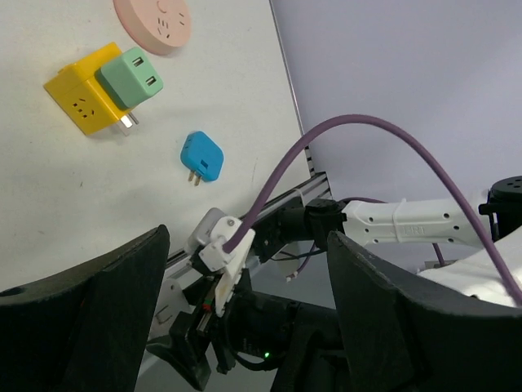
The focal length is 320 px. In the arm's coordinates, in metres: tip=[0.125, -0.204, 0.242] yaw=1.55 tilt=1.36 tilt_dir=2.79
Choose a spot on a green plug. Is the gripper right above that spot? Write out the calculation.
Green plug: pixel (129, 77)
Where the gripper would land: (28, 259)
Gap right in the image ≈ 0.007 m
Gap up in the image ≈ 0.148 m
Image right, in the arm's axes = (cos(yaw), sin(yaw)) = (cos(1.55), sin(1.55)) = (0.021, 1.000)
Image up, in the arm's axes = (-sin(yaw), cos(yaw)) = (-1.000, 0.021)
Move = gap right × image right + gap up × image up = 0.007 × (0.021, 1.000) + 0.148 × (-1.000, 0.021) = (-0.148, 0.010) m
Target = tip + move = (0.125, -0.204) + (-0.148, 0.010) = (-0.023, -0.194) m
Distance to move = √((-0.148)² + 0.010²) = 0.148 m
Lined up (within 0.02 m)? 0.148 ≥ 0.02, so no
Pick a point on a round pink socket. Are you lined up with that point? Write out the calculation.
Round pink socket: pixel (158, 24)
Where the gripper would land: (28, 259)
Gap right in the image ≈ 0.069 m
Gap up in the image ≈ 0.294 m
Image right, in the arm's axes = (cos(yaw), sin(yaw)) = (cos(1.55), sin(1.55)) = (0.021, 1.000)
Image up, in the arm's axes = (-sin(yaw), cos(yaw)) = (-1.000, 0.021)
Move = gap right × image right + gap up × image up = 0.069 × (0.021, 1.000) + 0.294 × (-1.000, 0.021) = (-0.293, 0.075) m
Target = tip + move = (0.125, -0.204) + (-0.293, 0.075) = (-0.168, -0.129) m
Distance to move = √((-0.293)² + 0.075²) = 0.302 m
Lined up (within 0.02 m)? 0.302 ≥ 0.02, so no
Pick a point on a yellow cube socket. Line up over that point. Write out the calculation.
Yellow cube socket: pixel (75, 89)
Where the gripper would land: (28, 259)
Gap right in the image ≈ -0.009 m (measured parallel to the ground, though from here the point appears right of the landing spot)
Gap up in the image ≈ 0.150 m
Image right, in the arm's axes = (cos(yaw), sin(yaw)) = (cos(1.55), sin(1.55)) = (0.021, 1.000)
Image up, in the arm's axes = (-sin(yaw), cos(yaw)) = (-1.000, 0.021)
Move = gap right × image right + gap up × image up = -0.009 × (0.021, 1.000) + 0.150 × (-1.000, 0.021) = (-0.150, -0.006) m
Target = tip + move = (0.125, -0.204) + (-0.150, -0.006) = (-0.025, -0.210) m
Distance to move = √((-0.150)² + (-0.006)²) = 0.150 m
Lined up to begin with (within 0.02 m)? 0.150 ≥ 0.02, so no
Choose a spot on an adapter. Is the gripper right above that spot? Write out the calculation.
Adapter: pixel (201, 155)
Where the gripper would land: (28, 259)
Gap right in the image ≈ 0.176 m
Gap up in the image ≈ 0.162 m
Image right, in the arm's axes = (cos(yaw), sin(yaw)) = (cos(1.55), sin(1.55)) = (0.021, 1.000)
Image up, in the arm's axes = (-sin(yaw), cos(yaw)) = (-1.000, 0.021)
Move = gap right × image right + gap up × image up = 0.176 × (0.021, 1.000) + 0.162 × (-1.000, 0.021) = (-0.158, 0.179) m
Target = tip + move = (0.125, -0.204) + (-0.158, 0.179) = (-0.033, -0.025) m
Distance to move = √((-0.158)² + 0.179²) = 0.239 m
Lined up (within 0.02 m)? 0.239 ≥ 0.02, so no
